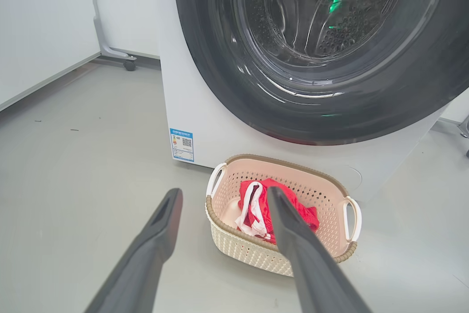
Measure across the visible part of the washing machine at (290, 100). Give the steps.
Physical size ≈ 53.6 cm
Opposite edges: (165, 100), (451, 100)
Size in the image = 451 - 165 = 286 px
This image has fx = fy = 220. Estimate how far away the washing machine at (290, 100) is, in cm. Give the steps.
Depth = focal length · physical size / size in the image = 220 · 53.6 / 286 = 41.2 cm
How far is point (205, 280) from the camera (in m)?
0.415
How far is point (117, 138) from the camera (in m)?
0.694
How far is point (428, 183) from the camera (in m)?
0.687
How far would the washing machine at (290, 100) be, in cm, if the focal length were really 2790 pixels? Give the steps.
Depth = focal length · physical size / size in the image = 2790 · 53.6 / 286 = 522.9 cm
